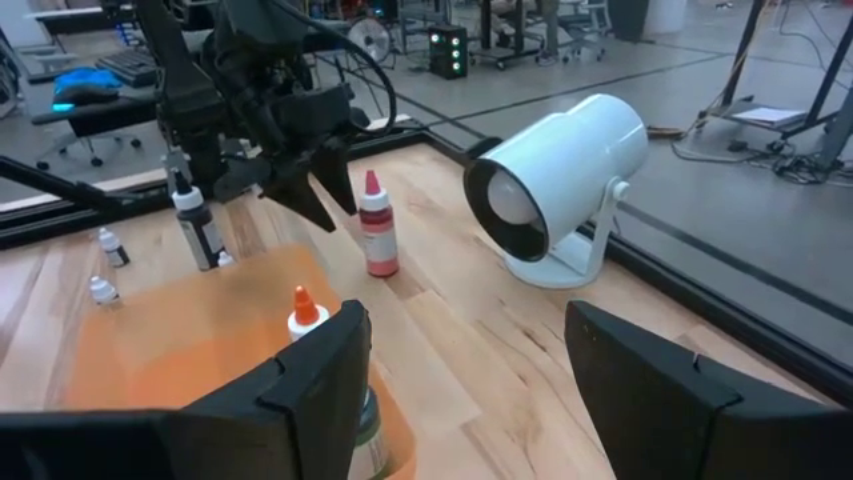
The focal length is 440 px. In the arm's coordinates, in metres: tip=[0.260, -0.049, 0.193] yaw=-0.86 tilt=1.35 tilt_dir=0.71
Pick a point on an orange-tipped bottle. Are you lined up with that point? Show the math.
Orange-tipped bottle: pixel (309, 314)
Spot straight below the gripper: below the image
Offset right in the image ≈ -0.079 m
Offset up in the image ≈ 0.098 m
Image right, in the arm's axes = (cos(yaw), sin(yaw)) = (cos(-0.86), sin(-0.86)) = (0.652, -0.758)
Image up, in the arm's axes = (-sin(yaw), cos(yaw)) = (0.758, 0.652)
Move = offset right · image right + offset up · image up = -0.079 · (0.652, -0.758) + 0.098 · (0.758, 0.652) = (0.023, 0.124) m
New position = tip + move = (0.260, -0.049) + (0.023, 0.124) = (0.283, 0.075) m
Length of the move = √(0.023² + 0.124²) = 0.126 m
Lined up (within 0.02 m)? 0.126 ≥ 0.02, so no
